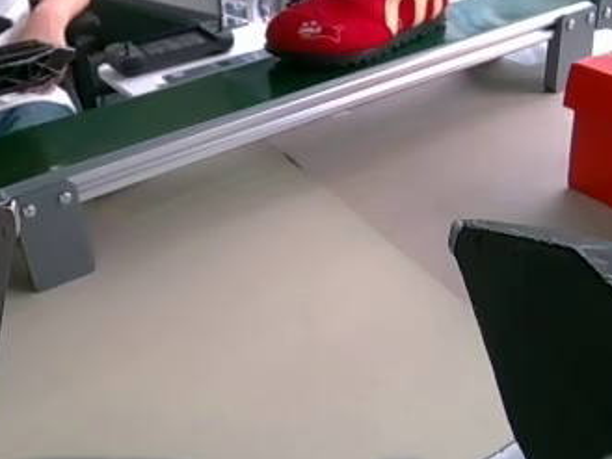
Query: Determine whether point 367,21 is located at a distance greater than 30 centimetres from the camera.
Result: yes
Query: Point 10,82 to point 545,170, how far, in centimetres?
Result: It comes to 36.0 centimetres.
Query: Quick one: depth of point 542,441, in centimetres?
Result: Its depth is about 8.9 centimetres.
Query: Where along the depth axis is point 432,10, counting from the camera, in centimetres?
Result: The camera is 59.3 centimetres from point 432,10.
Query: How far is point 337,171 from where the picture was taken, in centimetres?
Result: That's 54.8 centimetres.
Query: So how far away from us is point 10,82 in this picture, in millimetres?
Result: About 444 millimetres.
